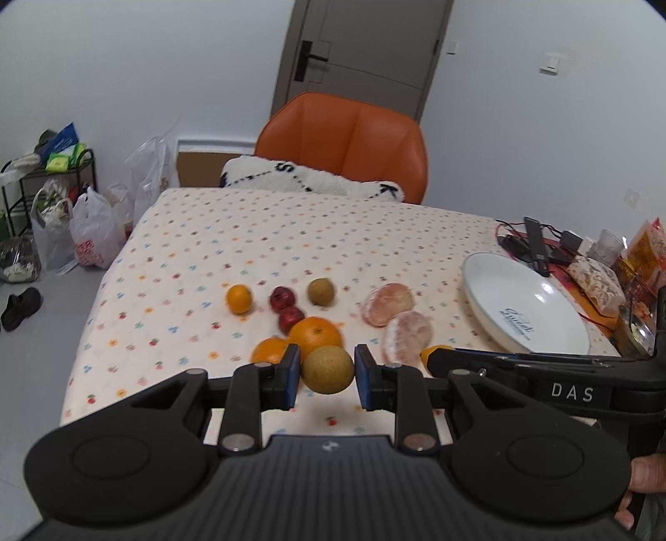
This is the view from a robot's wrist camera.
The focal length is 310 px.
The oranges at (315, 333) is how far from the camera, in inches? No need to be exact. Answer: 9 in.
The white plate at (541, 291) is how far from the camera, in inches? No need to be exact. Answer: 15 in.
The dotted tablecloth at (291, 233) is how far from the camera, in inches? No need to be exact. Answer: 16 in.
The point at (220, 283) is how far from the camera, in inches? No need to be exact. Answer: 12 in.
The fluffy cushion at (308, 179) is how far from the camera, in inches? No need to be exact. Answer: 30 in.
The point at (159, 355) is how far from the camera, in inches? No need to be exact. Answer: 8 in.
